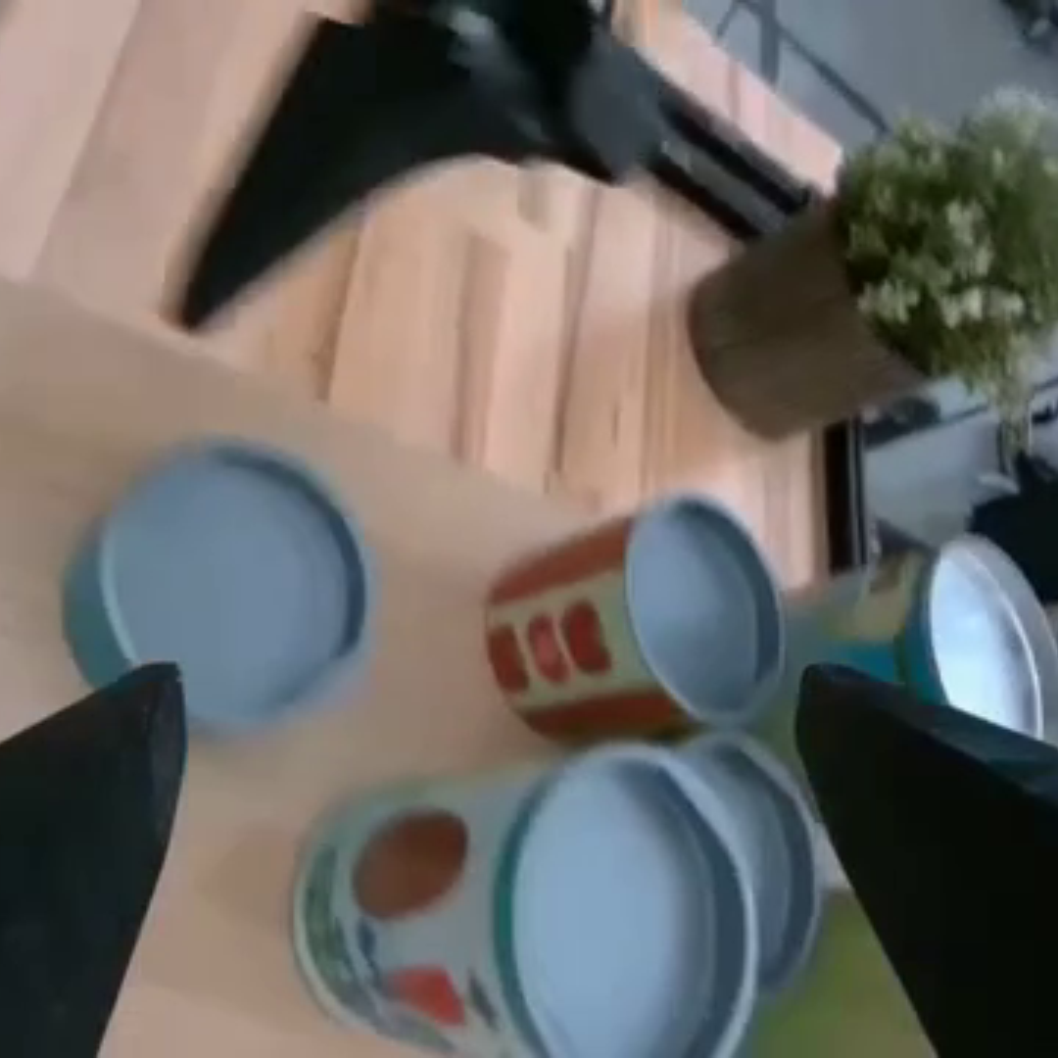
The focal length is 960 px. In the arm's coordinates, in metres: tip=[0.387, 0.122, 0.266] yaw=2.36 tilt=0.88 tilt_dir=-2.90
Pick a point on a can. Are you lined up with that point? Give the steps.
Can: pixel (524, 906)
Spot straight below the gripper: (150, 793)
Error right in the image ≈ 0.045 m
Error up in the image ≈ -0.023 m
Image right, in the arm's axes = (cos(yaw), sin(yaw)) = (cos(2.36), sin(2.36)) = (-0.710, 0.704)
Image up, in the arm's axes = (-sin(yaw), cos(yaw)) = (-0.704, -0.710)
Move = error right × image right + error up × image up = 0.045 × (-0.710, 0.704) + (-0.023) × (-0.704, -0.710) = (-0.016, 0.048) m
Target = tip + move = (0.387, 0.122) + (-0.016, 0.048) = (0.371, 0.170) m
Distance to move = √((-0.016)² + 0.048²) = 0.051 m
Lined up (within 0.02 m)? 0.051 ≥ 0.02, so no
